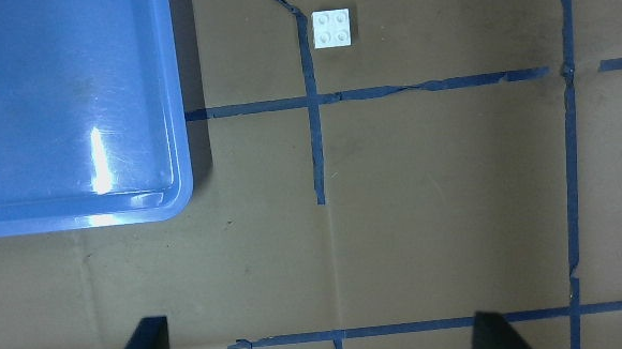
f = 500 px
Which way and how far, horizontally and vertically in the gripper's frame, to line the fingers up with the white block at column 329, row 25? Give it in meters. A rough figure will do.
Right by 0.03 meters, up by 0.13 meters
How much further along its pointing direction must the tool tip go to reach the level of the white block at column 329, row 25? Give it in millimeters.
292 millimeters
